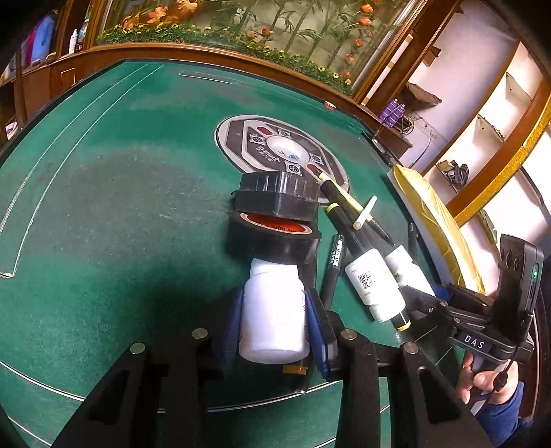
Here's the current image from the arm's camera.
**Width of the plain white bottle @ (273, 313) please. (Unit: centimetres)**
My estimate is 3.1 centimetres.

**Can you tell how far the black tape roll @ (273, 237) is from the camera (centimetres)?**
It's 10.8 centimetres away.

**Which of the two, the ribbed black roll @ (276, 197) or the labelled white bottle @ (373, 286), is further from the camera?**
Farther: the labelled white bottle

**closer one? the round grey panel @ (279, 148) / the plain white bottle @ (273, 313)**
The plain white bottle is closer to the camera.

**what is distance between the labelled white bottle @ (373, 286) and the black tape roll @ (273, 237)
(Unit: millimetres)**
That's roughly 91 millimetres.

